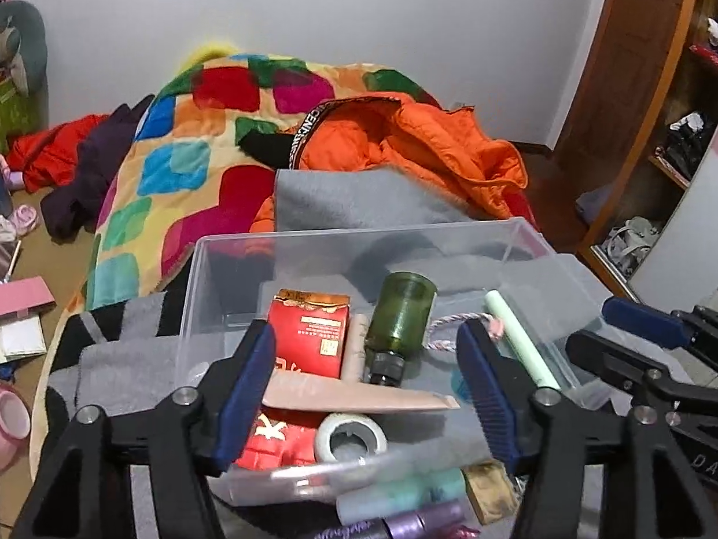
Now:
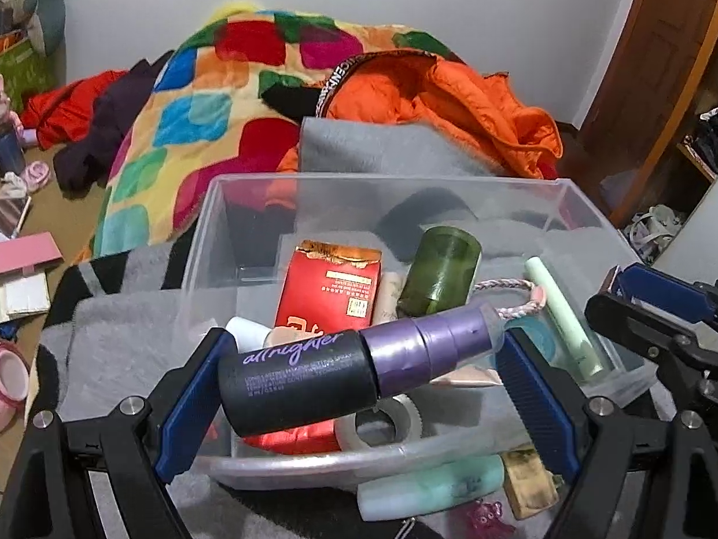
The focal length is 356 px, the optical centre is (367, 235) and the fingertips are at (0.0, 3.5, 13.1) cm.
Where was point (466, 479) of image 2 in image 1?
[430, 488]
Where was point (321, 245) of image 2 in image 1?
[296, 293]
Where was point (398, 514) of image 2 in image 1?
[373, 518]
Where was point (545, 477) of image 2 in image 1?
[505, 487]
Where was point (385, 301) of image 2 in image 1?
[354, 341]
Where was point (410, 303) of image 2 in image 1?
[376, 341]
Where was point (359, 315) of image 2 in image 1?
[331, 354]
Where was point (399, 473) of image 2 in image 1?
[371, 483]
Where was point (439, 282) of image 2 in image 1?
[399, 321]
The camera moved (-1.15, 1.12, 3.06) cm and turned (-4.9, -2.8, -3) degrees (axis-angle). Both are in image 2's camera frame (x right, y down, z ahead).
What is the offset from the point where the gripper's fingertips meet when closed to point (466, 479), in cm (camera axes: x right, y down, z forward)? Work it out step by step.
In image 1: (430, 488)
Lens distortion: too large to triangulate
Estimated depth ≈ 13.3 cm
Right of the camera ≈ 4.6 cm
Down from the camera ≈ 11.4 cm
From the fingertips = (right, down, depth) − fingertips = (4.6, 11.4, 13.3) − (0.0, 3.5, 13.1) = (4.6, 7.9, 0.2) cm
Is that point where the fingertips would close? no
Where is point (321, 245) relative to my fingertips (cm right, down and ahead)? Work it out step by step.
In image 1: (296, 293)
Lens distortion: too large to triangulate
Estimated depth ≈ 22.9 cm
Right of the camera = (x − centre x) × depth ÷ focal length = (321 − 367) × 22.9 ÷ 356 = -3.0 cm
Down from the camera = (y − centre y) × depth ÷ focal length = (245 − 235) × 22.9 ÷ 356 = 0.6 cm
From the fingertips = (right, down, depth) − fingertips = (-3.0, 0.6, 22.9) − (0.0, 3.5, 13.1) = (-3.0, -2.9, 9.8) cm
Is that point where the fingertips would close? no
